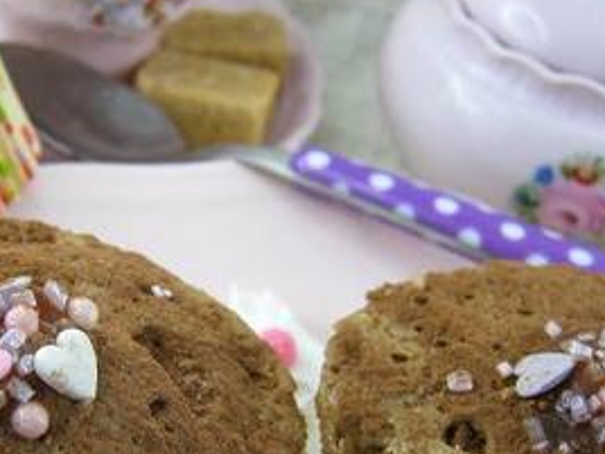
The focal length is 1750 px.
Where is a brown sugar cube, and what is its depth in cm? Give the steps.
Pixel: (211, 98)
Endpoints: (138, 73), (269, 116)
Apparent size = sqrt((269 - 138)**2 + (116 - 73)**2) = 138 px
True size ~ 2.4 cm
Depth = focal length * true size / apparent size = 1750 * 2.4 / 138 = 30.4 cm
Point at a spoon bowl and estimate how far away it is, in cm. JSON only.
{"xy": [89, 109], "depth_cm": 30.9}
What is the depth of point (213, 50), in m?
0.327
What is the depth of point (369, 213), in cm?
28.3
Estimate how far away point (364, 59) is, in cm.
35.5
